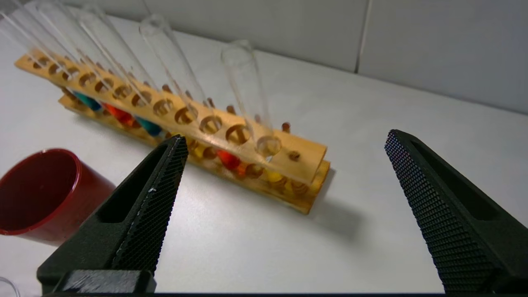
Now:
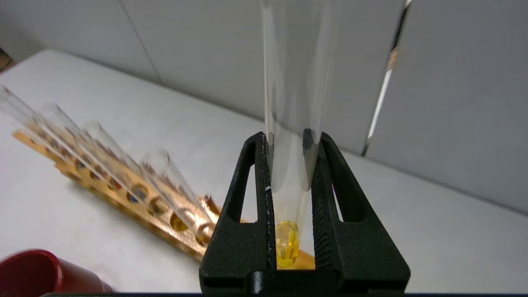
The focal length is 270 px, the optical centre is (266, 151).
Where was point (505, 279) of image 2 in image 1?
[484, 164]
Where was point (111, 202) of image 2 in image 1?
[116, 126]
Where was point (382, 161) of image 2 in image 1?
[374, 75]
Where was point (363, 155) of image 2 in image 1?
[356, 72]
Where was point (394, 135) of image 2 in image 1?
[384, 42]
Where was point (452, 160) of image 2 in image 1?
[440, 61]
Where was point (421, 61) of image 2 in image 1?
out of view
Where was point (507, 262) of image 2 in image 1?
[488, 151]
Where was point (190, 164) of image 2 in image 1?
hidden
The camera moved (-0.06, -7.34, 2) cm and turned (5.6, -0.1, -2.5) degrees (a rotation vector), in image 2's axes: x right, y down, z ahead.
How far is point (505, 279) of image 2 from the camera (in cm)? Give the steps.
In image 1: (484, 164)
Lens distortion: small
With the camera's turn undone = (484, 164) rotated by (-5.6, 0.1, 2.5) degrees = (486, 200)
Disparity in y = 200 − 279 = -79 px
Pixels from centre = 200 − 151 = 49 px
Depth = (focal length × move down − pixels from centre × move ahead) / disparity = (270 × (-7.34) − 49 × 2) / (-79) = (-1981.8 − 98) / (-79) = -2079.8 / (-79) = 26.3 cm
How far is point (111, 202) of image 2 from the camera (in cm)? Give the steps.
In image 1: (116, 126)
Lens distortion: small
With the camera's turn undone = (116, 126) rotated by (-5.6, 0.1, 2.5) degrees = (118, 146)
Disparity in y = 146 − 202 = -56 px
Pixels from centre = 146 − 151 = -5 px
Depth = (focal length × move down − pixels from centre × move ahead) / disparity = (270 × (-7.34) − (-5) × 2) / (-56) = (-1981.8 − (-10)) / (-56) = -1971.8 / (-56) = 35.2 cm
